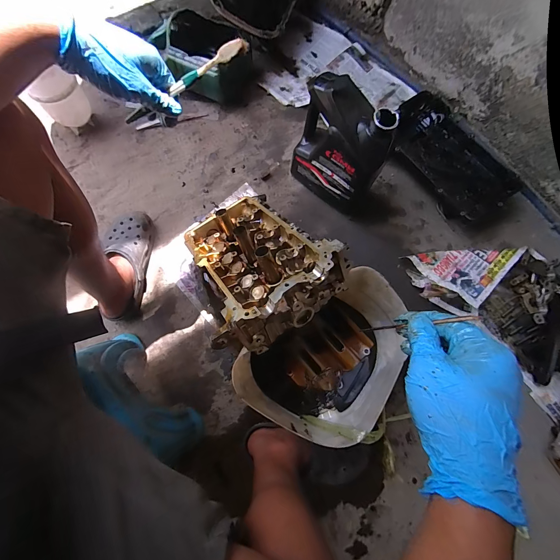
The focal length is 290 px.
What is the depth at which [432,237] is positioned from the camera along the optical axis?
78.0cm

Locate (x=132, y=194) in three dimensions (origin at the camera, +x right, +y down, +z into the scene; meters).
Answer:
(-0.397, -0.231, 0.774)

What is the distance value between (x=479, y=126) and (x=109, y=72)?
0.939 metres

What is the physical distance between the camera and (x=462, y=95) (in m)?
0.808

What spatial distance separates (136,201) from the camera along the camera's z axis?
76.9 centimetres

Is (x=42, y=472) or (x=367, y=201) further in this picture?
(x=367, y=201)

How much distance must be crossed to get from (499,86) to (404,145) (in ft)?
0.850

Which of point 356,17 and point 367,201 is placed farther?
point 356,17

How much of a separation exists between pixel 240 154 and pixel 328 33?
52.3 cm

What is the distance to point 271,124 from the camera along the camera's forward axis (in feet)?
2.792

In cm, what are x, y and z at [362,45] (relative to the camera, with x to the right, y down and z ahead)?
(26.0, -73.4, 89.9)

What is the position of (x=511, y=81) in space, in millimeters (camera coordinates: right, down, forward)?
(561, -480, 696)

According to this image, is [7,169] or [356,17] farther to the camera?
[356,17]

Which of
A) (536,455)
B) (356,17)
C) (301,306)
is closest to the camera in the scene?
(301,306)

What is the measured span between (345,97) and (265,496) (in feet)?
2.147

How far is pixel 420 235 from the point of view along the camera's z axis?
78.1 cm

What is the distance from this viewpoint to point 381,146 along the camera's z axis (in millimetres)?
549

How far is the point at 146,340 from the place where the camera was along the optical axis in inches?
26.50

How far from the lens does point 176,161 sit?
806mm

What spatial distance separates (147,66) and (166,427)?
0.534m

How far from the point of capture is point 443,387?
7.68 inches

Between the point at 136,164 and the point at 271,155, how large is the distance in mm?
378

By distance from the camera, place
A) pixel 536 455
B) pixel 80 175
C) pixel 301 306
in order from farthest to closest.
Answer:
pixel 80 175, pixel 536 455, pixel 301 306
